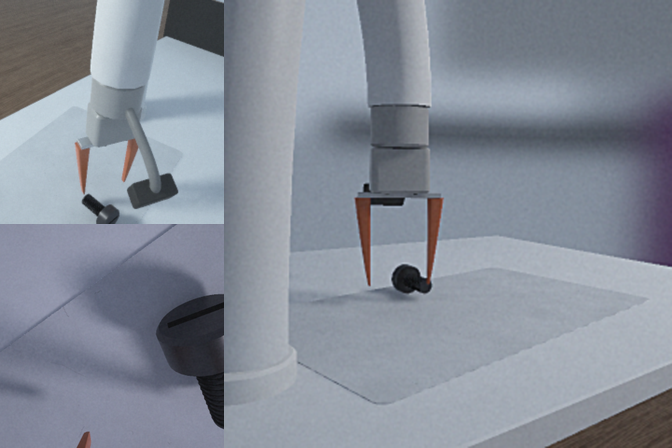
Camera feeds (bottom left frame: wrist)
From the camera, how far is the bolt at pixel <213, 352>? I'd say 8.8 centimeters.
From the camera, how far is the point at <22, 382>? I'd say 15.0 centimeters.
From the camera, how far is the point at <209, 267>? I'd say 11.1 centimeters.
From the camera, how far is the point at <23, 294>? I'd say 12.6 centimeters.
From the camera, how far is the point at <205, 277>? I'd say 11.3 centimeters.
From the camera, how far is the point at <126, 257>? I'd say 11.4 centimeters.
